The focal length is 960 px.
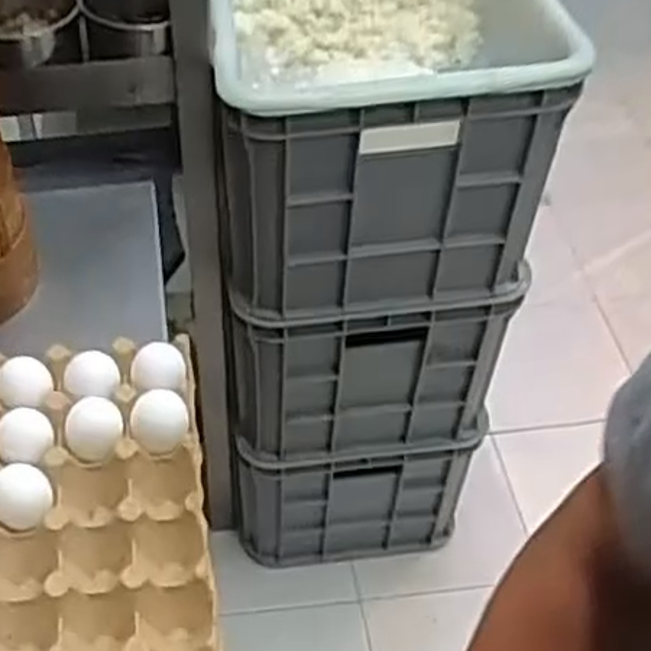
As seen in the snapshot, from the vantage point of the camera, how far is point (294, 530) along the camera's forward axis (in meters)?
1.457

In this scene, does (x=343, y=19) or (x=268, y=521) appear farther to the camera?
(x=268, y=521)

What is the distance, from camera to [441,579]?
1514mm

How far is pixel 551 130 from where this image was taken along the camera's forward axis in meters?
1.003

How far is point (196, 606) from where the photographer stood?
0.579m

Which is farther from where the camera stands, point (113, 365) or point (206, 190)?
point (206, 190)

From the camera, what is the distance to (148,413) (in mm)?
647

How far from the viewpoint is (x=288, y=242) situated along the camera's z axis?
3.438ft

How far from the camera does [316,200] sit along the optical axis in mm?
1012

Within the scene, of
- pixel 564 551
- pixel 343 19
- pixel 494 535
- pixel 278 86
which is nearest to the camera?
pixel 564 551

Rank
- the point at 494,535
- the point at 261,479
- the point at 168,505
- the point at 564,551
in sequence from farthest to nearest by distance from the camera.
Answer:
the point at 494,535 > the point at 261,479 > the point at 168,505 > the point at 564,551

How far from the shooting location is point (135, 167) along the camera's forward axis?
56.73 inches

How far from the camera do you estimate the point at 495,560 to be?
59.80 inches

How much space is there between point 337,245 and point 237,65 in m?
0.232

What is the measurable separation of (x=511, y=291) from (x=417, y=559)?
0.558 meters

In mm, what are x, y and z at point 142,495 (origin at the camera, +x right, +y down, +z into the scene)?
(-128, 119, 657)

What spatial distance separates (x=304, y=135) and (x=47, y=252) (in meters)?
0.273

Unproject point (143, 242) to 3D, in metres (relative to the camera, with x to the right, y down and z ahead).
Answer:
(-0.168, -0.077, 0.878)

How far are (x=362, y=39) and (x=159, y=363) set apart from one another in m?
0.633

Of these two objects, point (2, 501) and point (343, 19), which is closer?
point (2, 501)

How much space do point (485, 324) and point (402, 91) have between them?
0.363m

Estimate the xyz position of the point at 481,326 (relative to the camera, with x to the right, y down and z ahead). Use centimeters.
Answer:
(18.6, 0.2, 119.1)

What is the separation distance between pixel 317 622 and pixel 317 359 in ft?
1.748
